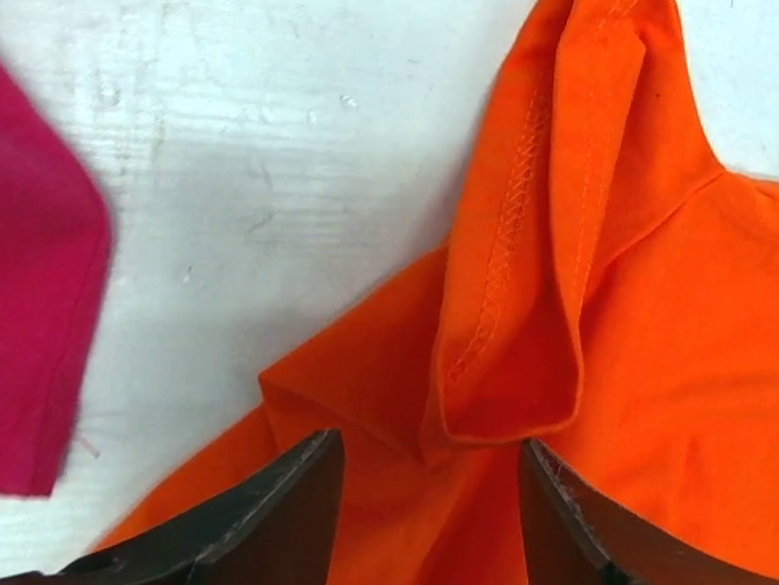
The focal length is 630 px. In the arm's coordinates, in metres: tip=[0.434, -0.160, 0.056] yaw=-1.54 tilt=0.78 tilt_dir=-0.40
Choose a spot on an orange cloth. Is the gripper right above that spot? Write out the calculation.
Orange cloth: at (730, 344)
Spot straight below the gripper: (400, 428)
Gap right in the image ~ 0.126 m
Gap up in the image ~ 0.015 m
Image right, in the arm's axes = (cos(yaw), sin(yaw)) = (cos(-1.54), sin(-1.54)) = (0.031, -1.000)
Image up, in the arm's axes = (-sin(yaw), cos(yaw)) = (1.000, 0.031)
Move = gap right * image right + gap up * image up = 0.126 * (0.031, -1.000) + 0.015 * (1.000, 0.031) = (0.019, -0.126) m
Goal = tip + move = (0.434, -0.160) + (0.019, -0.126) = (0.453, -0.286) m
Distance to move = sqrt(0.019**2 + (-0.126)**2) = 0.127 m
Lined up (within 0.02 m)? 0.127 >= 0.02, so no
